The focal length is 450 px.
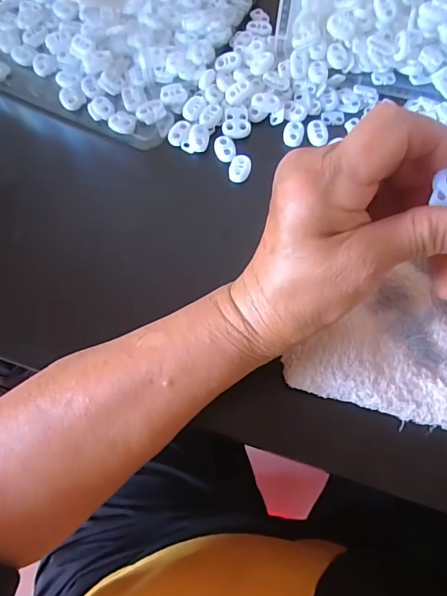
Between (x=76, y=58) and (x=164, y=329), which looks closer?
(x=164, y=329)

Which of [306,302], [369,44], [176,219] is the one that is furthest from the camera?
[176,219]

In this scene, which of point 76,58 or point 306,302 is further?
point 76,58

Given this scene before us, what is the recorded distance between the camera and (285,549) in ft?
1.060

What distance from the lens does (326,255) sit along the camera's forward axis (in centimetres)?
19.0

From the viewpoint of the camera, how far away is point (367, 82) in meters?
0.357

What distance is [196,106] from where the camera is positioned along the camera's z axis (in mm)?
354

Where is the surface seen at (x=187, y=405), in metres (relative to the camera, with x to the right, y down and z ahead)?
(-0.018, 0.055, 0.231)

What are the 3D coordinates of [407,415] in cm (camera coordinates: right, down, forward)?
(10.9, 7.0, 26.6)

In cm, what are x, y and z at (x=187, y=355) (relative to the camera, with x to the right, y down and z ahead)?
(-1.9, 2.9, 22.6)

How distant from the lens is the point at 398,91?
35.6 cm

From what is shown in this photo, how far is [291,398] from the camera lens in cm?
29.1

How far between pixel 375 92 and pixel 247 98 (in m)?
0.102

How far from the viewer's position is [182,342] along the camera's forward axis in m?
0.229

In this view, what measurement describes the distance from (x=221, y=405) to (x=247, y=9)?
34.0 cm

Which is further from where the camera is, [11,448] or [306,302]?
[11,448]

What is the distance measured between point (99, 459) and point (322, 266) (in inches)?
5.83

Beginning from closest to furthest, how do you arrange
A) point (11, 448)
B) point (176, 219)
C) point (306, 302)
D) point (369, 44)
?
point (306, 302)
point (11, 448)
point (369, 44)
point (176, 219)

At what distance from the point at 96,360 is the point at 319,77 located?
0.905 feet

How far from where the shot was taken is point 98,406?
0.747 ft

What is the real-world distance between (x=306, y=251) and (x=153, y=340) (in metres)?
0.094

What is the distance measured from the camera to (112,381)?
0.229 m

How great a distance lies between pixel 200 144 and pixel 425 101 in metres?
0.179
